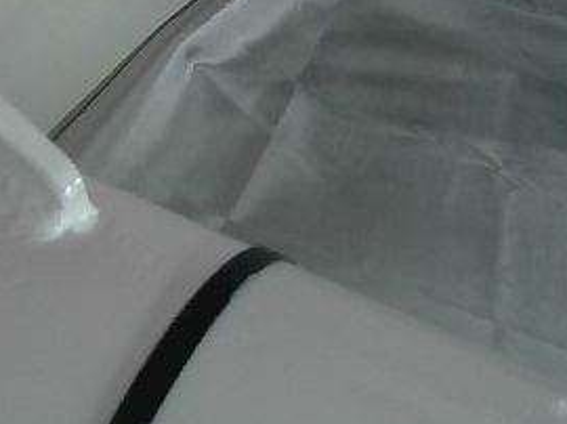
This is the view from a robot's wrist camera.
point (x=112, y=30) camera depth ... 62.3 centimetres
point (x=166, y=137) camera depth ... 67.2 centimetres
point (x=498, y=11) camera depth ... 103.6 centimetres
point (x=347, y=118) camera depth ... 77.0 centimetres
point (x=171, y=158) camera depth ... 66.3 centimetres
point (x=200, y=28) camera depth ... 74.6 centimetres
